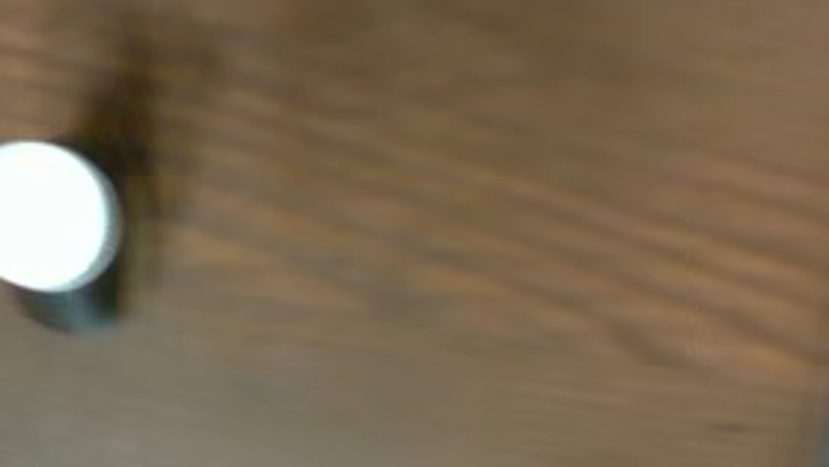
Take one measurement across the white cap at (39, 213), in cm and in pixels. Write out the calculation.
Physical span ≈ 2.9 cm
Edge pixels: (6, 280), (70, 152)
Span in pixels = √((70 - 6)² + (280 - 152)²) = 143 px
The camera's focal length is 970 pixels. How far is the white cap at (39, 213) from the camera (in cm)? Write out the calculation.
Distance = focal length · physical span / span in pixels = 970 · 2.9 / 143 = 19.7 cm
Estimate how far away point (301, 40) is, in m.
0.314
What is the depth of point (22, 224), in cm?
19.6
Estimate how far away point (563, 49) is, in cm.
32.0
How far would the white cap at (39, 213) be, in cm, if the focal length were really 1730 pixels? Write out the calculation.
Distance = focal length · physical span / span in pixels = 1730 · 2.9 / 143 = 35.1 cm
